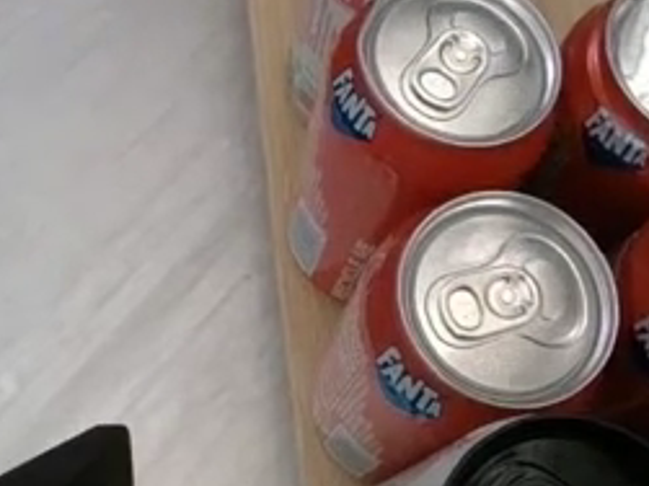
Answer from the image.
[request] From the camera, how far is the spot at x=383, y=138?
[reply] 0.217 m
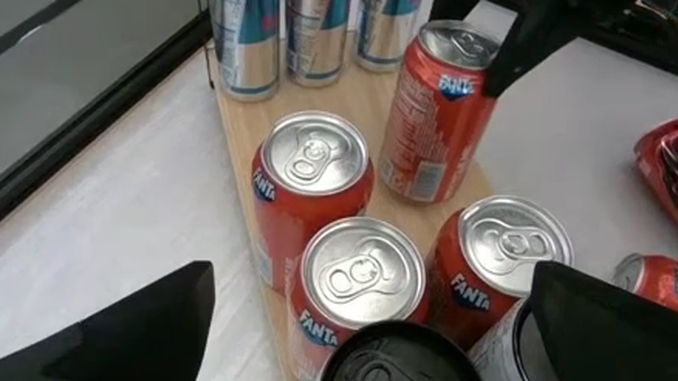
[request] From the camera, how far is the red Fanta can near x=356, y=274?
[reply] 0.216 m
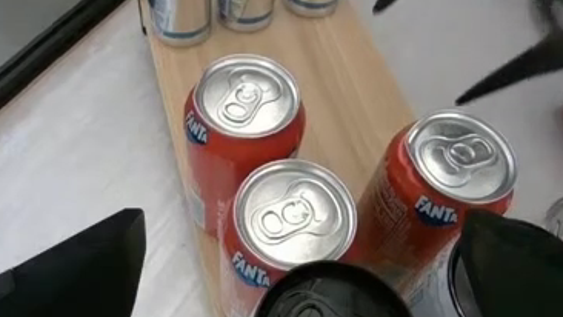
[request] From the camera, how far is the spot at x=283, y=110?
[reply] 0.247 m
